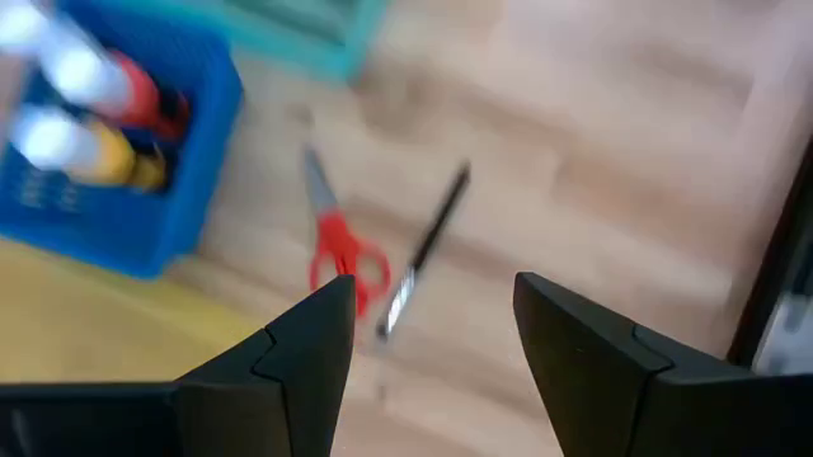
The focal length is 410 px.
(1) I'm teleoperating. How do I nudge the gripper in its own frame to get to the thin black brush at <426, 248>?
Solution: 0.004 m to the right / 0.059 m down / 0.169 m forward
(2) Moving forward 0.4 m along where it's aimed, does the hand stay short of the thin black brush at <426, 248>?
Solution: No
